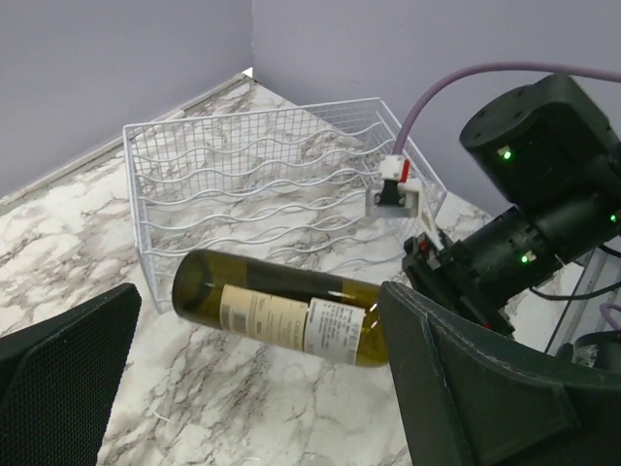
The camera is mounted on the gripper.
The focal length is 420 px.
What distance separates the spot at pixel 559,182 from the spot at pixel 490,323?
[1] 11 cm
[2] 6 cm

1

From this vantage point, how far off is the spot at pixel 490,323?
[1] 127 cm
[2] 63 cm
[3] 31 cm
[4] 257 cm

3

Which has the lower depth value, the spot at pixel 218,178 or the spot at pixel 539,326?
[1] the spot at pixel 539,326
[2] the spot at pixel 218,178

1

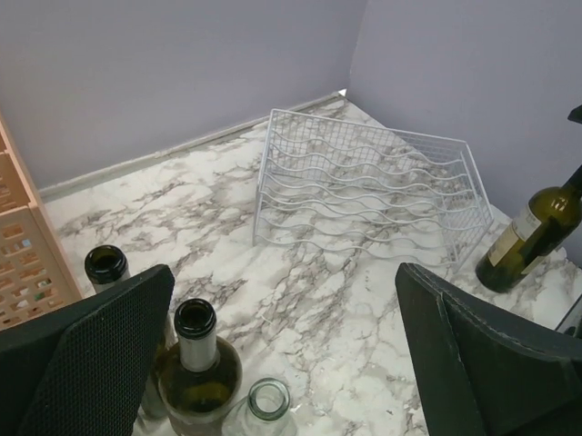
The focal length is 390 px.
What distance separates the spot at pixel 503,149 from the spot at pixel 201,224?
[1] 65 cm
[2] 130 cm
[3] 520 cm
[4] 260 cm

1

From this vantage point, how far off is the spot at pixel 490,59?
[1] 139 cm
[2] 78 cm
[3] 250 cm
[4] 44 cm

2

